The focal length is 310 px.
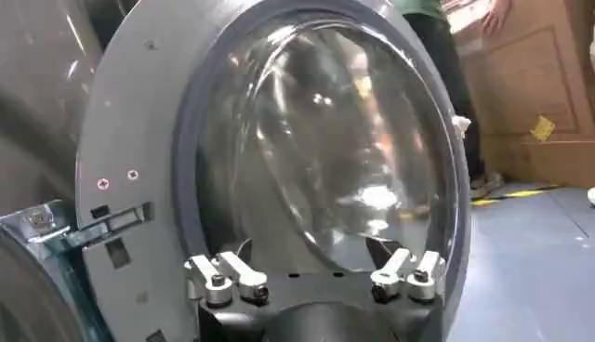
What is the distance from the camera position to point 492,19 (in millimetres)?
1495

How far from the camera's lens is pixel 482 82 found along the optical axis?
165.6 cm

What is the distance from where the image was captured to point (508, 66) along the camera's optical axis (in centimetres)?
149.8

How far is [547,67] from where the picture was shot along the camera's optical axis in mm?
1330

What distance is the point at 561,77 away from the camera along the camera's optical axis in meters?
1.291

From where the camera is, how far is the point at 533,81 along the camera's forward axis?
1.403 metres

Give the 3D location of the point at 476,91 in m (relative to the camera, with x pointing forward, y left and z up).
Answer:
(1.720, -1.022, 0.450)

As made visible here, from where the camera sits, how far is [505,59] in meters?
1.499

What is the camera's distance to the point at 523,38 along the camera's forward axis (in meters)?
1.386

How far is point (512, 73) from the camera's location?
1.484 metres
